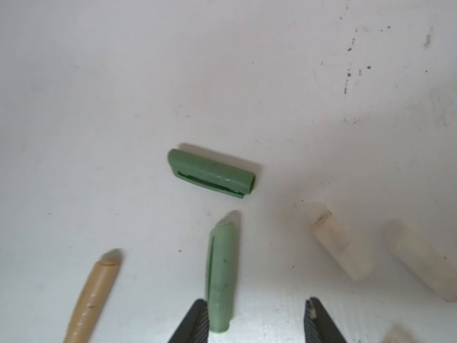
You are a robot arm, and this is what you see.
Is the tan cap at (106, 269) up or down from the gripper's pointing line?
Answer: Down.
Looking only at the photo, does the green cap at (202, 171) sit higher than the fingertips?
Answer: Yes.
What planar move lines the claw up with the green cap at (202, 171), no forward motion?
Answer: Left: 1.2 inches, up: 0.8 inches.
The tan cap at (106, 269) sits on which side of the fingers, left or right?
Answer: Left.
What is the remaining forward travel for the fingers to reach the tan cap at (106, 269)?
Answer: Approximately 2.0 inches.
